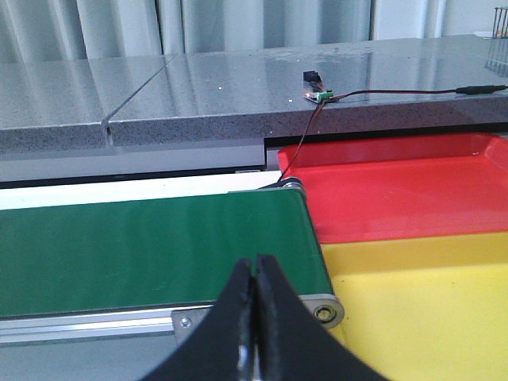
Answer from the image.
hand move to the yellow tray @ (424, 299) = 14.6 cm to the right, then 14.5 cm down, then 18.8 cm forward
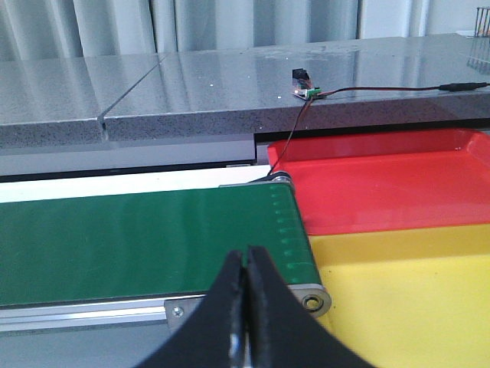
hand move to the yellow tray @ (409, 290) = 14.5 cm to the right, then 14.6 cm down, then 18.7 cm forward
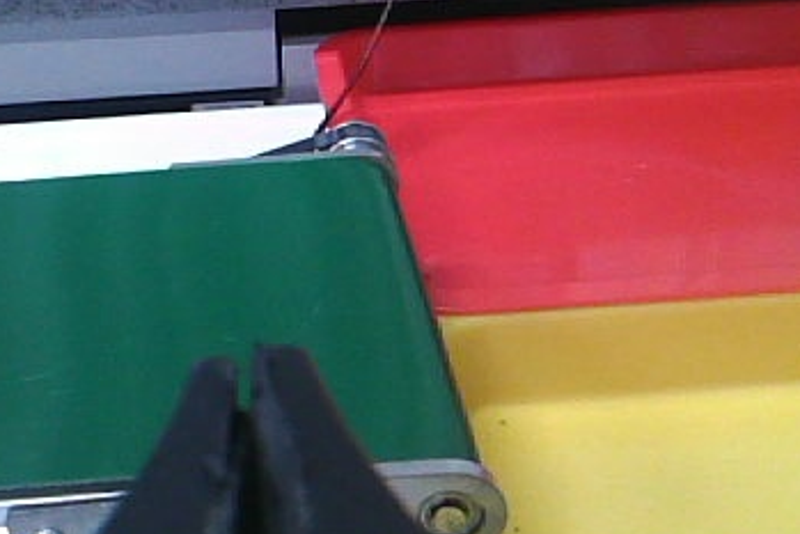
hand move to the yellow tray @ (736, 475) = 14.6 cm to the right, then 14.6 cm down, then 18.8 cm forward
